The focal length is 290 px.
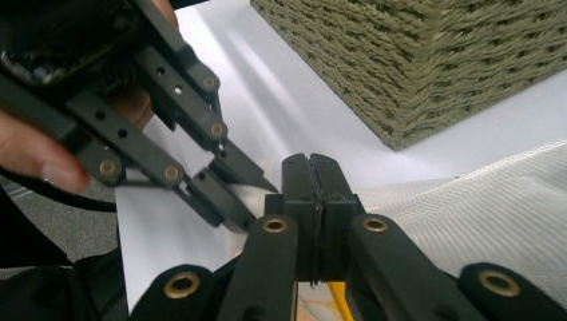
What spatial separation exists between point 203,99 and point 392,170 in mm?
118

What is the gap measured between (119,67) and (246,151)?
0.100 meters

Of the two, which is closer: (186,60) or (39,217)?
(186,60)

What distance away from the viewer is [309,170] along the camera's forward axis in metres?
0.097

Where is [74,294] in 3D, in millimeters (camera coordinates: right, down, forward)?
(-171, 110, 236)

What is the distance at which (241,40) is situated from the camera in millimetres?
289

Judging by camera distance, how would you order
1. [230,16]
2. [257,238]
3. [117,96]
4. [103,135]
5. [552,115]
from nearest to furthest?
[257,238] < [103,135] < [117,96] < [552,115] < [230,16]

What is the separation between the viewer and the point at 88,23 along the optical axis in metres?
0.106

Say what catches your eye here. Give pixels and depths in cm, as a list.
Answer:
- woven basket (427, 60): 13.6 cm

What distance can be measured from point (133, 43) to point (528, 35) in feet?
0.672

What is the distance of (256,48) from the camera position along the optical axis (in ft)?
0.911

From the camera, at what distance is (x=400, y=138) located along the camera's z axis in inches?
6.94

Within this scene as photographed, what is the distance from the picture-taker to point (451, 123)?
0.190 metres

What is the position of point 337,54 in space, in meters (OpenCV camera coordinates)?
(0.038, -0.073, 0.200)

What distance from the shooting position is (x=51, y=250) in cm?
37.0

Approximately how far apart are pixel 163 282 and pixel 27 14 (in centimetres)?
9.4

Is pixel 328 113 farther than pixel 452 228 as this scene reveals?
Yes

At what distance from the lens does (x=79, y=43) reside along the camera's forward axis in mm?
104
